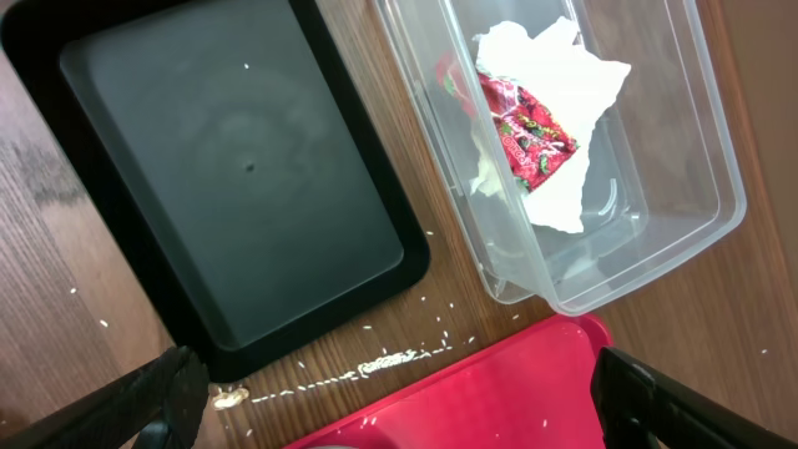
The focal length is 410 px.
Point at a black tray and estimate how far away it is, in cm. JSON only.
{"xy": [195, 94], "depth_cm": 29.9}
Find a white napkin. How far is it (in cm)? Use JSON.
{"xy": [575, 81], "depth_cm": 33.8}
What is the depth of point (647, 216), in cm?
38.4
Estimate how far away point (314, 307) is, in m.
0.328
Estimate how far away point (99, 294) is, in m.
0.289
